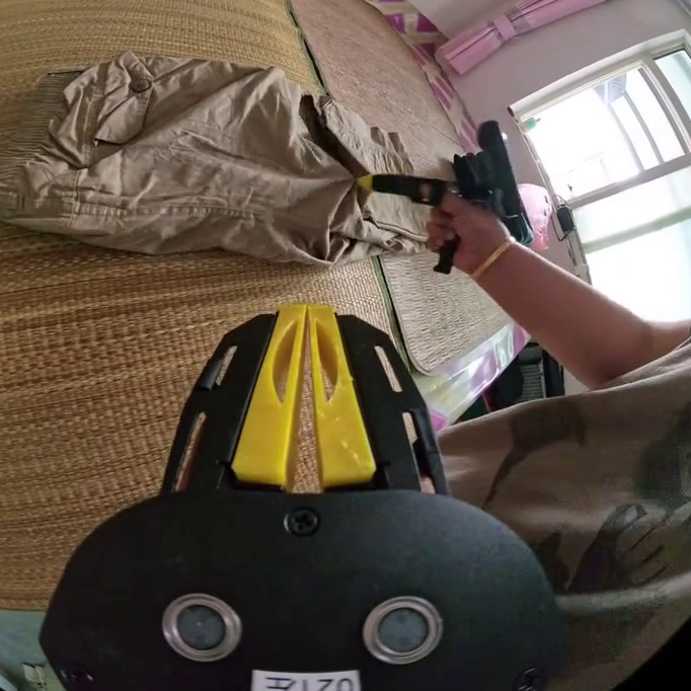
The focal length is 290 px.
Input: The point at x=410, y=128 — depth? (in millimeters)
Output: 818 mm
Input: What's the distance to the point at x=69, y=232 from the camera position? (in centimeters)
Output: 18.5 cm
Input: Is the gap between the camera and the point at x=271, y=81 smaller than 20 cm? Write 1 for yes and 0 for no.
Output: 0
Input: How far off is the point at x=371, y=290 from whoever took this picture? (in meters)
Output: 0.519 m
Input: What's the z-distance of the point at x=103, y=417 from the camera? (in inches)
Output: 8.8 in
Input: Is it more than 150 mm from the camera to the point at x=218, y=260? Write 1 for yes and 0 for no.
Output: 1
